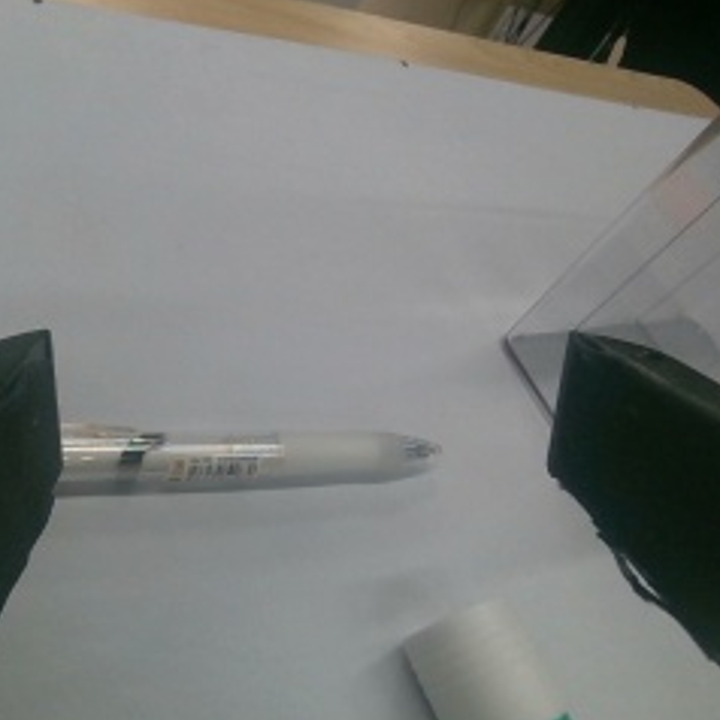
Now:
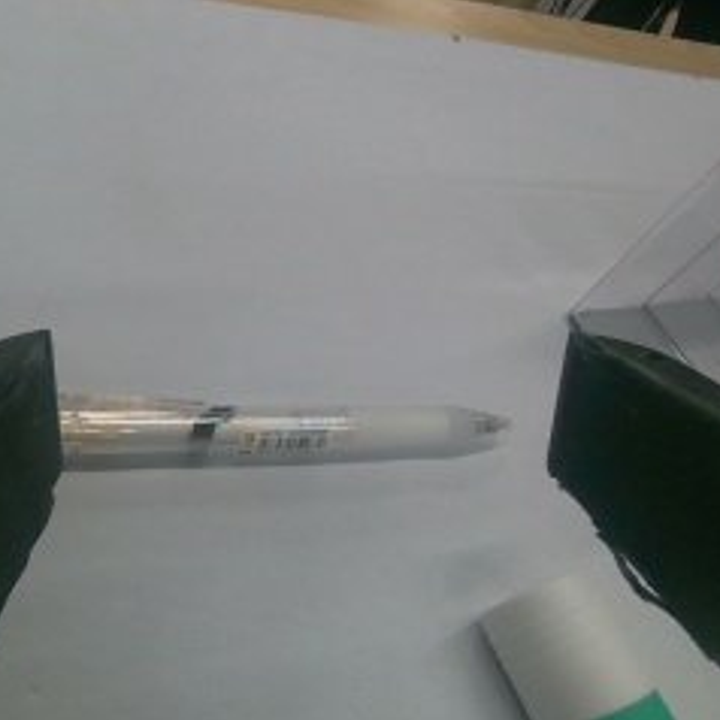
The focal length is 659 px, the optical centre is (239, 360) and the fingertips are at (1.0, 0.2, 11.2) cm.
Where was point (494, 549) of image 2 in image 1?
[421, 573]
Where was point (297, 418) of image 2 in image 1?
[228, 445]
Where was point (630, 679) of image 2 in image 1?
[542, 703]
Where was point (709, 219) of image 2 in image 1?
[638, 245]
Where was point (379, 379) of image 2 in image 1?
[313, 404]
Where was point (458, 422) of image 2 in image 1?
[388, 448]
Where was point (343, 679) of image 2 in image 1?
[265, 707]
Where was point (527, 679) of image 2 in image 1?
[446, 704]
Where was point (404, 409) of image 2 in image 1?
[336, 435]
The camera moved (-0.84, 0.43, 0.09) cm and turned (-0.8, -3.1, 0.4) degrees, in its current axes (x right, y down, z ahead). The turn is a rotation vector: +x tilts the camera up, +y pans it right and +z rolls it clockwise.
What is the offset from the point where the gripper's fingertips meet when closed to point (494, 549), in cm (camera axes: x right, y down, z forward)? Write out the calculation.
In image 1: (421, 573)
Lens distortion: small
With the camera's turn undone = (421, 573) rotated by (0.8, 3.1, -0.4) degrees = (461, 565)
Shift in x = 461 - 494 = -33 px
Pixels from centre = 461 - 239 = 222 px
Depth = (focal length * move right - pixels from centre * move ahead) / shift = (659 * (-0.84) - 222 * 0.09) / (-33) = (-553.56 - 19.98) / (-33) = -573.54 / (-33) = 17.4 cm
Right of the camera = (x - centre x) * depth / focal length = (494 - 239) * 17.4 / 659 = 6.7 cm
Down from the camera = (y - centre y) * depth / focal length = (549 - 360) * 17.4 / 659 = 5.0 cm
From the fingertips = (right, down, depth) - fingertips = (6.7, 5.0, 17.4) - (1.0, 0.2, 11.2) = (5.7, 4.8, 6.2) cm
Is that point where the fingertips would close? no
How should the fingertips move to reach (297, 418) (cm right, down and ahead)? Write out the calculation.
In image 1: (228, 445)
Lens distortion: small
With the camera's turn undone = (228, 445) rotated by (0.8, 3.1, -0.4) degrees = (264, 436)
Shift in x = 264 - 297 = -33 px
Pixels from centre = 264 - 239 = 25 px
Depth = (focal length * move right - pixels from centre * move ahead) / shift = (659 * (-0.84) - 25 * 0.09) / (-33) = (-553.56 - 2.25) / (-33) = -555.81 / (-33) = 16.8 cm
Right of the camera = (x - centre x) * depth / focal length = (297 - 239) * 16.8 / 659 = 1.5 cm
Down from the camera = (y - centre y) * depth / focal length = (418 - 360) * 16.8 / 659 = 1.5 cm
From the fingertips = (right, down, depth) - fingertips = (1.5, 1.5, 16.8) - (1.0, 0.2, 11.2) = (0.5, 1.3, 5.6) cm
Is that point where the fingertips would close? no
